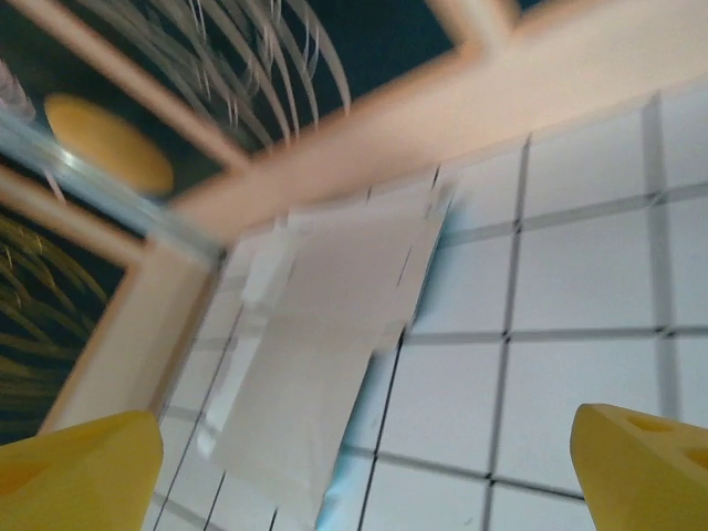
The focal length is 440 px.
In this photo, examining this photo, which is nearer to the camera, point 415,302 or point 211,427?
point 415,302

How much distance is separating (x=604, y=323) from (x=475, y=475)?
0.131 meters

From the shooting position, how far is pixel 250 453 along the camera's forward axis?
0.454 m

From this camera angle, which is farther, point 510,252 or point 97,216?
point 97,216

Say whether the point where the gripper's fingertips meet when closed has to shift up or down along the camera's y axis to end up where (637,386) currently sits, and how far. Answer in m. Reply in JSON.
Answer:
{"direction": "down", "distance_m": 0.034}

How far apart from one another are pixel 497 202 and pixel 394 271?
0.389 ft

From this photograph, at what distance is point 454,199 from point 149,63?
1.136 ft

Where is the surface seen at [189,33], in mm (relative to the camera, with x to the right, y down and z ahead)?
(-154, -222, 407)

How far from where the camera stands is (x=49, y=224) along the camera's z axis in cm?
64.4

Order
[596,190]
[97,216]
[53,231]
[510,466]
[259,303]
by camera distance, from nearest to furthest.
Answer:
[510,466], [596,190], [259,303], [53,231], [97,216]

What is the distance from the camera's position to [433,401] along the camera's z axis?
0.340m

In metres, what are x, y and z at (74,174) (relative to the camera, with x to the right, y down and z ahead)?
(-0.423, -0.146, 0.657)

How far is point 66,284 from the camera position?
2.132 ft

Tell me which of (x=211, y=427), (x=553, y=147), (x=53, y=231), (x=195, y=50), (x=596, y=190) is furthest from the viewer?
(x=53, y=231)

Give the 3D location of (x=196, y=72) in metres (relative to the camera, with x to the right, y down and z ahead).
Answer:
(-0.163, -0.205, 0.449)

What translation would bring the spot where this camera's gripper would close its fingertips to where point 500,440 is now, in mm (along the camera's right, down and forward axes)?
(96, 80, 197)

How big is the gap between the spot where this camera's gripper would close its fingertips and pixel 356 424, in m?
0.303

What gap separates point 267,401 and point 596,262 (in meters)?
0.350

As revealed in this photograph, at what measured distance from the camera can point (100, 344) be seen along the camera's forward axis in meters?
0.668

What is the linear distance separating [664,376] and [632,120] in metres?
0.208

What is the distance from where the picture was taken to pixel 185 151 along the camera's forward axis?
578 millimetres

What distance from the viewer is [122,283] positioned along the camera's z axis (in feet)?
2.310

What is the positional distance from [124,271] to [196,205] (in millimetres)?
161

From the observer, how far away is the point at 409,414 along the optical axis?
348mm

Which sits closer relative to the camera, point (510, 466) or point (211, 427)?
point (510, 466)

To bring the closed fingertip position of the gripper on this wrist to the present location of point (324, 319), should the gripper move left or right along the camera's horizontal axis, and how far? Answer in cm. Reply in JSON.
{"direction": "left", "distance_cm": 3.4}

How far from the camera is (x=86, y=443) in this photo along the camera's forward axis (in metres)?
0.075
